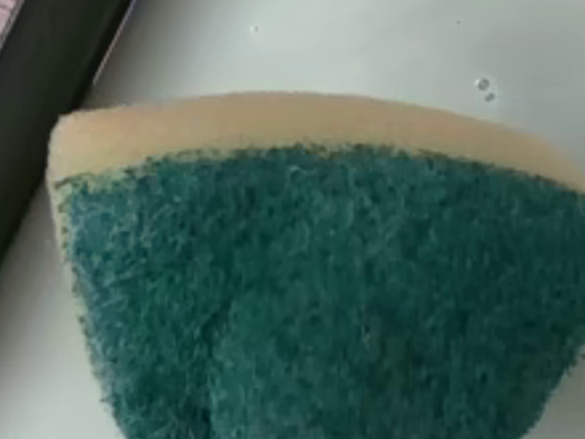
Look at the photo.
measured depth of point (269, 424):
8 cm
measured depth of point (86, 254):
8 cm
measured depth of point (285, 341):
8 cm
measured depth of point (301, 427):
8 cm
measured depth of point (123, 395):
9 cm
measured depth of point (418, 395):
9 cm
